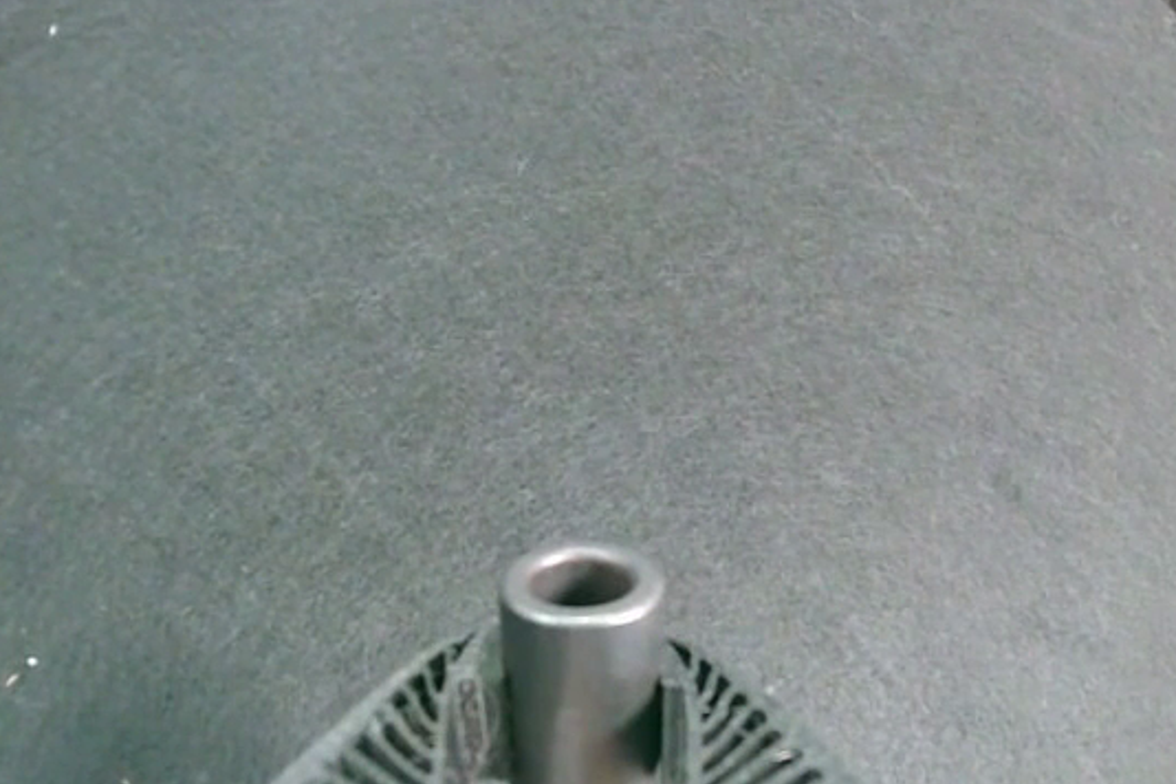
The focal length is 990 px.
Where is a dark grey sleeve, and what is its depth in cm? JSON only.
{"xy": [582, 688], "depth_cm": 11.7}
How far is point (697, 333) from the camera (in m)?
0.23
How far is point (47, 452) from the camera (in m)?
0.17
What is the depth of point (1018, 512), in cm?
24.2
